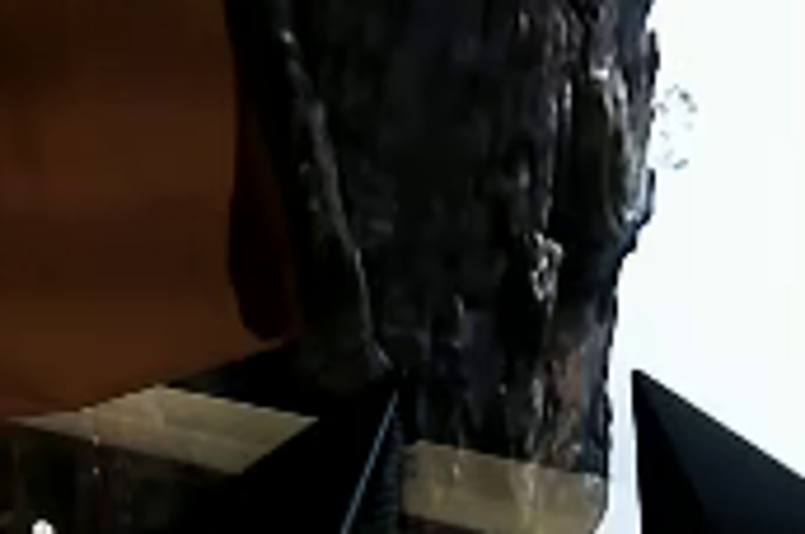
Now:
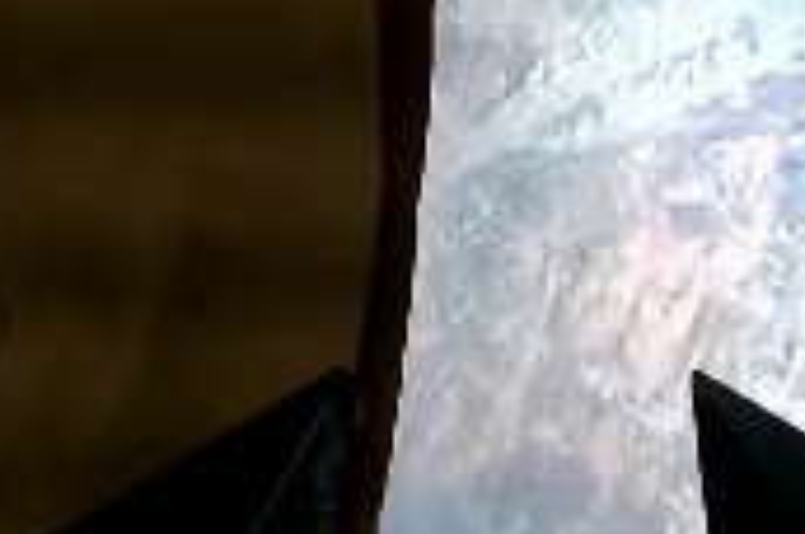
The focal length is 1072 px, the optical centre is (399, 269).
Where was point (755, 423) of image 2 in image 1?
on the gripper
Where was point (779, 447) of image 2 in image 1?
on the gripper
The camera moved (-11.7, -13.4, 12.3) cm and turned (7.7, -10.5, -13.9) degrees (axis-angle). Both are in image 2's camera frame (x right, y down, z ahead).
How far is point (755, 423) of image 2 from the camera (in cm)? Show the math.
Match in image 1: it moves with the camera, so can't triangulate
Depth by eye ≈ 14.2 cm
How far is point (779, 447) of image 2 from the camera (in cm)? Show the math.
Match in image 1: it moves with the camera, so can't triangulate
Depth by eye ≈ 13.4 cm
